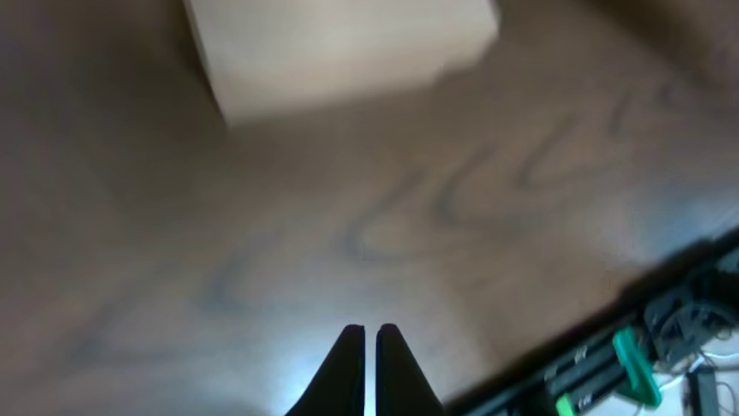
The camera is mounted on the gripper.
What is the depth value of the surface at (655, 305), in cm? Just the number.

38.5

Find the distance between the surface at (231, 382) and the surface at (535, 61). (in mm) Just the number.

416

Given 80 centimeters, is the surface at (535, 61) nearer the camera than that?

yes

